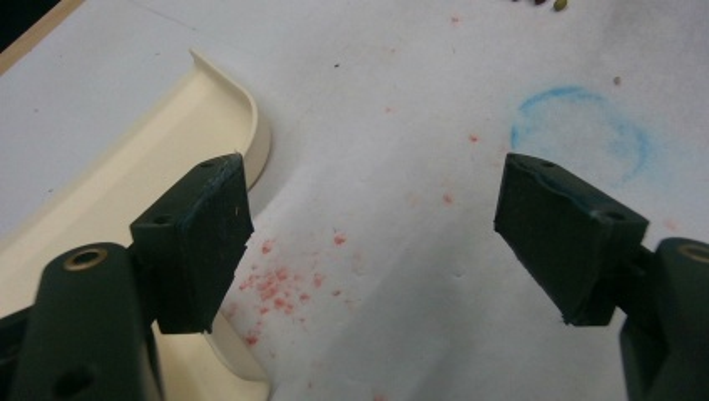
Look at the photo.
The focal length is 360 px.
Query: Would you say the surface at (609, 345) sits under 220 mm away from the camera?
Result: Yes.
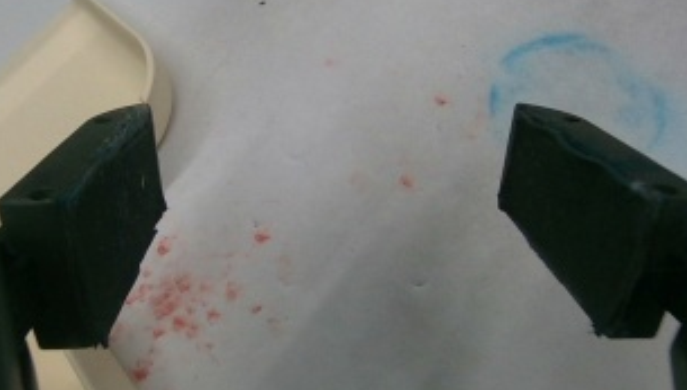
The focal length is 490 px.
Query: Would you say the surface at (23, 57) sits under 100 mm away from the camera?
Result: No.
